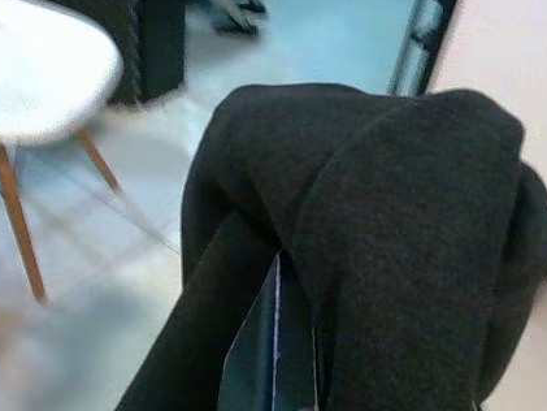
the black garment seen at (x=398, y=246) camera depth: 2.7 inches
the surface at (x=309, y=236) z distance from camera: 3.0 inches
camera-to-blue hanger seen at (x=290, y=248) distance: no blue hanger visible
